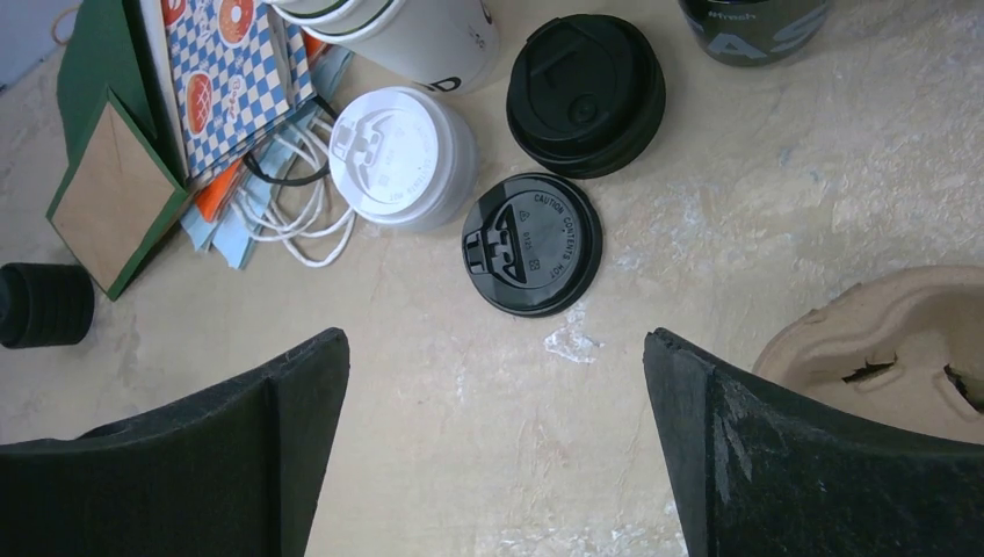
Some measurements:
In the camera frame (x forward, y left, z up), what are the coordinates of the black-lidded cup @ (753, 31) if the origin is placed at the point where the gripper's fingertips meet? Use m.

(0.067, -0.111, 0.126)

